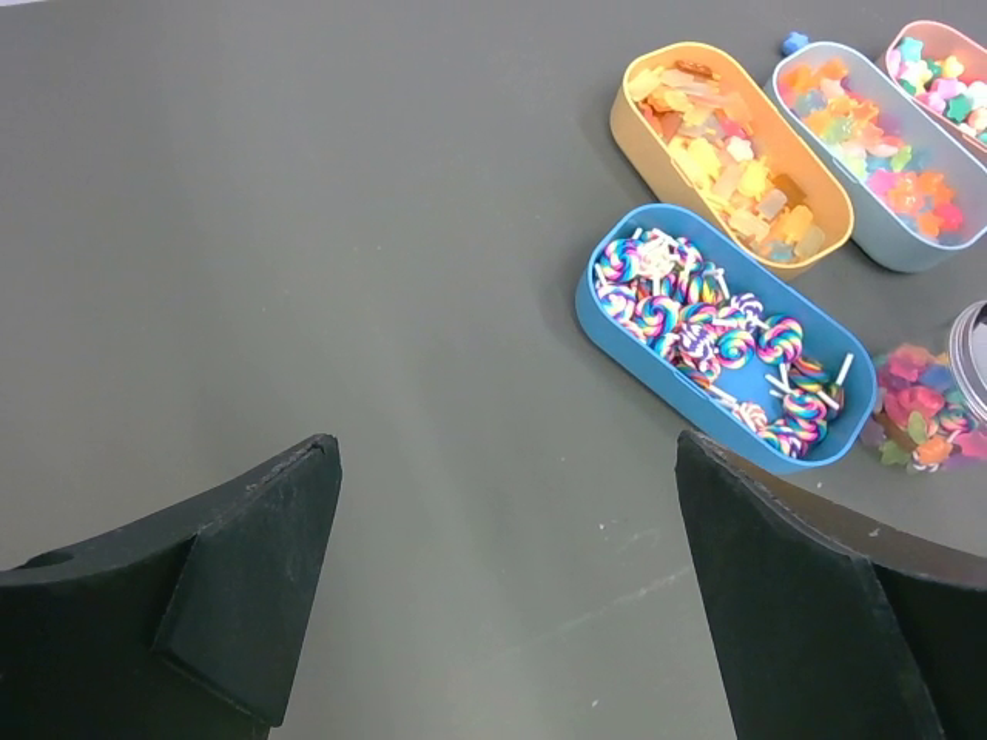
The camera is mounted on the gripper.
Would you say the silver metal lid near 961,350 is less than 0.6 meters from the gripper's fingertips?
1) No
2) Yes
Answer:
2)
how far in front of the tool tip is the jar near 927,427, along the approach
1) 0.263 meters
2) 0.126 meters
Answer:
2)
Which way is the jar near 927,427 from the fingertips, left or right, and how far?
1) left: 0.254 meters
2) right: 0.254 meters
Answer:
2)
